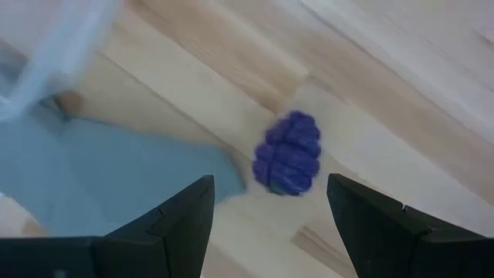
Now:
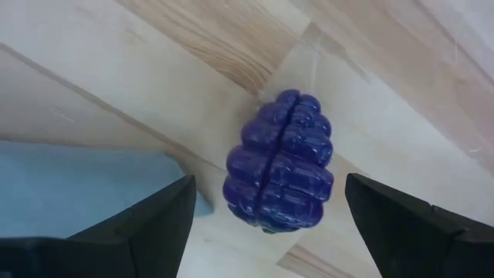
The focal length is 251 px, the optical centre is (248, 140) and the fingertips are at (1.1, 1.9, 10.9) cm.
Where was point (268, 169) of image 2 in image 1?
[279, 155]
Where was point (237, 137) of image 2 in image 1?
[262, 137]
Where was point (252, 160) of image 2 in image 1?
[270, 152]
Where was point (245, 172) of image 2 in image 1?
[265, 157]
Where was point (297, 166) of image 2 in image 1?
[296, 153]
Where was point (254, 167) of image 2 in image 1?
[271, 153]
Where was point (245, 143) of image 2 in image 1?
[266, 141]
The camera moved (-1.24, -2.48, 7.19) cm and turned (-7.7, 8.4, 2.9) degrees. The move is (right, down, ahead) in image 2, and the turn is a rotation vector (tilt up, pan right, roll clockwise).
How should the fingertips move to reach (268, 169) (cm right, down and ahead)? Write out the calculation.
Match in image 1: (279, 155)
Lens distortion: small
Corrected for the turn = (279, 155) rotated by (7.7, -8.4, -2.9) degrees = (242, 121)
Shift in y = 121 - 169 = -48 px
Pixels from centre = 121 - 140 = -19 px
Depth = (focal length * move down - pixels from centre * move ahead) / shift = (251 * (-2.48) - (-19) * 7.19) / (-48) = (-622.48 - (-136.61)) / (-48) = -485.87 / (-48) = 10.1 cm
Right of the camera = (x - centre x) * depth / focal length = (268 - 248) * 10.1 / 251 = 0.8 cm
Down from the camera = (y - centre y) * depth / focal length = (169 - 140) * 10.1 / 251 = 1.2 cm
Offset = (right, down, depth) - fingertips = (0.8, 1.2, 10.1) - (1.1, 1.9, 10.9) = (-0.3, -0.7, -0.8) cm
If I closed now, would that point be between the fingertips? yes
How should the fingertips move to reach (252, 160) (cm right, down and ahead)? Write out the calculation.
Match in image 1: (270, 152)
Lens distortion: small
Corrected for the turn = (270, 152) rotated by (7.7, -8.4, -2.9) degrees = (233, 118)
Shift in y = 118 - 160 = -42 px
Pixels from centre = 118 - 140 = -22 px
Depth = (focal length * move down - pixels from centre * move ahead) / shift = (251 * (-2.48) - (-22) * 7.19) / (-42) = (-622.48 - (-158.18)) / (-42) = -464.3 / (-42) = 11.1 cm
Right of the camera = (x - centre x) * depth / focal length = (252 - 248) * 11.1 / 251 = 0.2 cm
Down from the camera = (y - centre y) * depth / focal length = (160 - 140) * 11.1 / 251 = 0.9 cm
Offset = (right, down, depth) - fingertips = (0.2, 0.9, 11.1) - (1.1, 1.9, 10.9) = (-0.9, -1.0, 0.2) cm
If I closed now, would that point be between the fingertips? yes
